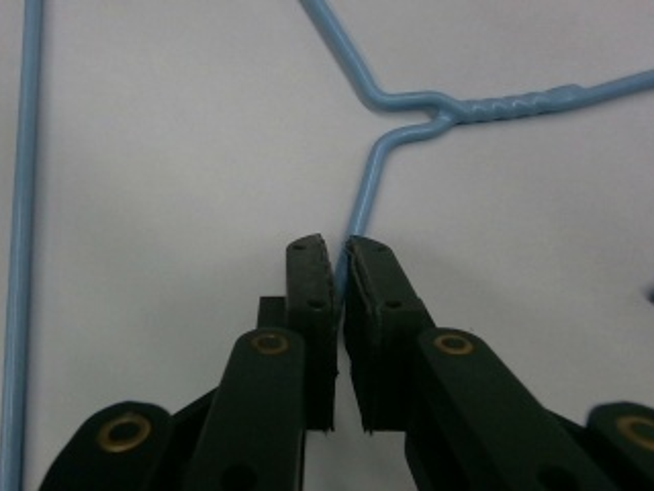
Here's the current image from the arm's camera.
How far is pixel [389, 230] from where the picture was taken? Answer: 0.115 metres.
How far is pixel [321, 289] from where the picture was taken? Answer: 0.077 metres.
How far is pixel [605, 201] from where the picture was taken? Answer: 0.116 metres.
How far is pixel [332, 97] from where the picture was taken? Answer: 0.123 metres.
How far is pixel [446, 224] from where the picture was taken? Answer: 0.115 metres.
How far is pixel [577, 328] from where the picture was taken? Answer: 0.109 metres.
